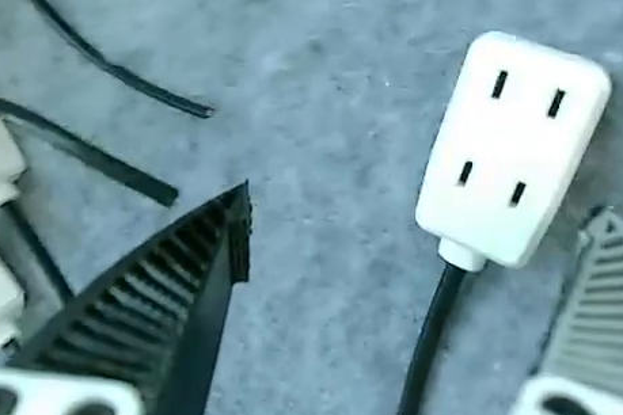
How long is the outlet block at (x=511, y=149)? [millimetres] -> 51 millimetres
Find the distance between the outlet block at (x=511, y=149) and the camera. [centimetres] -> 14 centimetres
